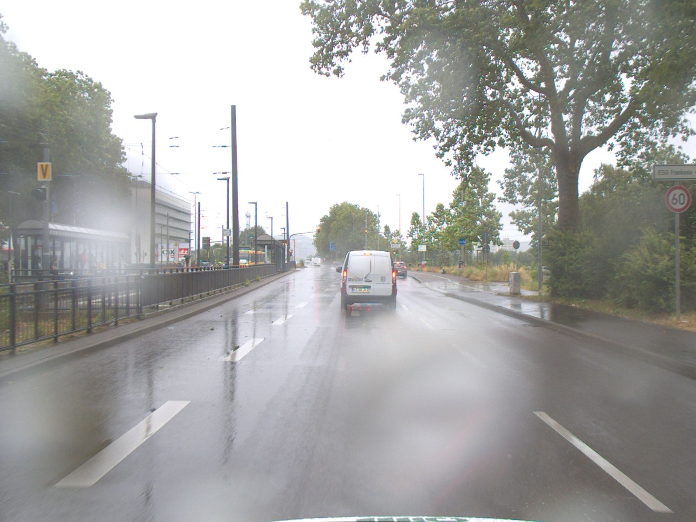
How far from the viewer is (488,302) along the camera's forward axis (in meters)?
24.7

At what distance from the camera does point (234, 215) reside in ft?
117

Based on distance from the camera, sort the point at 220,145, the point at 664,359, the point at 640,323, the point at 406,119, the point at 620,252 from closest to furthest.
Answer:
the point at 664,359, the point at 640,323, the point at 620,252, the point at 406,119, the point at 220,145

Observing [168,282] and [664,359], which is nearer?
[664,359]

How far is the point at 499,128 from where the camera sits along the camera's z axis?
33.9m

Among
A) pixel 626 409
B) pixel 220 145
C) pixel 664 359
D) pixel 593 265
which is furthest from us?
pixel 220 145

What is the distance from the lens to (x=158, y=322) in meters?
15.2

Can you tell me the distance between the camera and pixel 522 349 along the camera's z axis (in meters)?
12.4

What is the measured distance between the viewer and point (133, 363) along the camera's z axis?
33.4 ft

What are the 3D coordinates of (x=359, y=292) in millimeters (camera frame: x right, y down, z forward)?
(337, 880, 20830)

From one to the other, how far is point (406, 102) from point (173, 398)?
1007 inches

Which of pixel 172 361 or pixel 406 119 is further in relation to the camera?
pixel 406 119

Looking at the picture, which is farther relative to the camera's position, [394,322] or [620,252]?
[620,252]

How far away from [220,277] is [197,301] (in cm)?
546

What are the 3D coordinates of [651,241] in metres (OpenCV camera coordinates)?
(7.74, -0.48, 17.62)

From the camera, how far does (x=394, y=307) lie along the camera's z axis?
836 inches

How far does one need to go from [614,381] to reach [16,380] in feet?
24.6

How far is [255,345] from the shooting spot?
12503 mm

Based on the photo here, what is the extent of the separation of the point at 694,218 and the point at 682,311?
35.4 ft

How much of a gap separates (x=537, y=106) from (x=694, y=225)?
24.5 ft

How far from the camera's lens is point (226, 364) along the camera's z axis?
33.6 feet

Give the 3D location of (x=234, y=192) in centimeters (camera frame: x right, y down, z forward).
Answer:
(-570, -331, 3562)

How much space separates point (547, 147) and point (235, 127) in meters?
15.6
